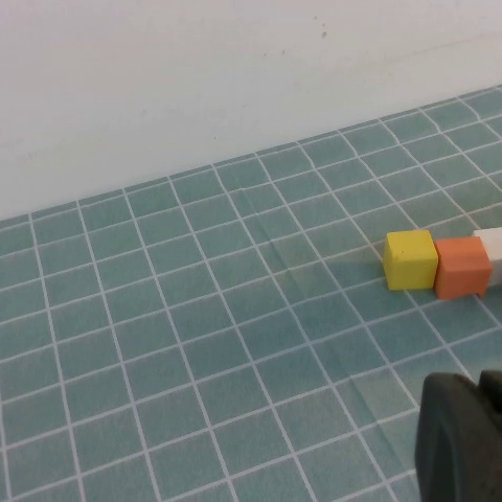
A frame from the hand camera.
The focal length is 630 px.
Prompt: Does the yellow block located at (411, 256) stretch wider than 9.4 centimeters?
Response: no

Prompt: Estimate how far from the lens the yellow block located at (411, 256) is. In cm, please.
Response: 51 centimeters

